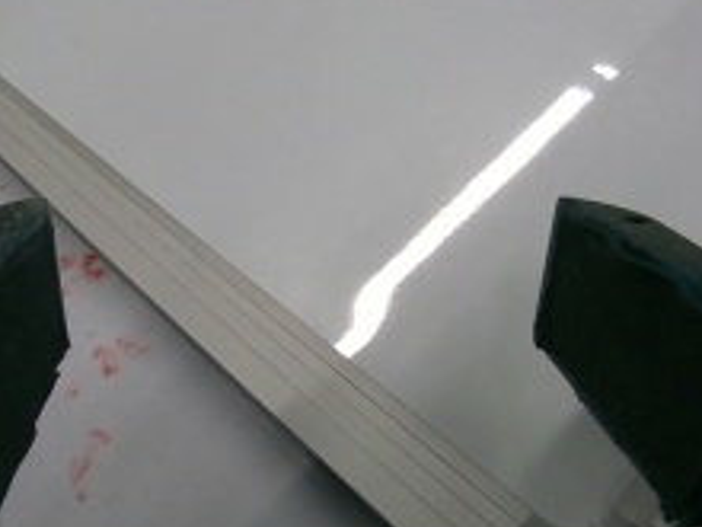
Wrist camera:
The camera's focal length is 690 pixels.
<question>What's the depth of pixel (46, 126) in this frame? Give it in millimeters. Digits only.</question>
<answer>173</answer>
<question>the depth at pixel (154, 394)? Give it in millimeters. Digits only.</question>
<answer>140</answer>
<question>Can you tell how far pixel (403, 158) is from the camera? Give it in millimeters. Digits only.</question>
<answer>158</answer>
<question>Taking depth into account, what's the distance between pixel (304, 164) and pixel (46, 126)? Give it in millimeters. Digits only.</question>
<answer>71</answer>
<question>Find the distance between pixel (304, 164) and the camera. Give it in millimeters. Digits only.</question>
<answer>161</answer>
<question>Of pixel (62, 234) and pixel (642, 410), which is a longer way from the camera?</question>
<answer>pixel (62, 234)</answer>
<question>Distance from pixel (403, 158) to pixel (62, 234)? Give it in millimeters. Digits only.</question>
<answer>86</answer>
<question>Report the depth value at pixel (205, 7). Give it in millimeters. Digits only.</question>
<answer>195</answer>
